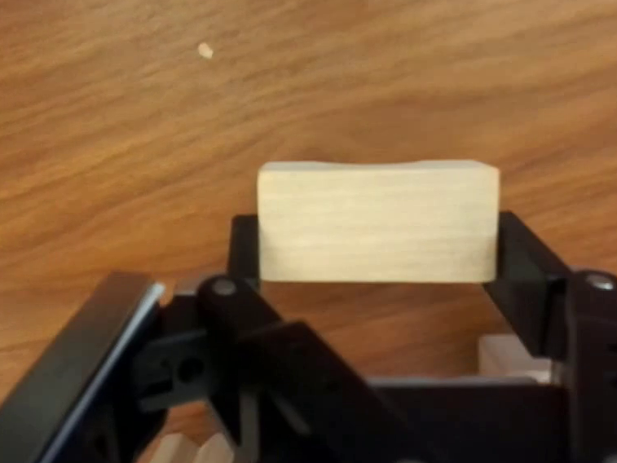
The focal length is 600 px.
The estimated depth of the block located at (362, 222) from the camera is 16 centimeters.
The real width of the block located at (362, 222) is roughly 3 centimeters.
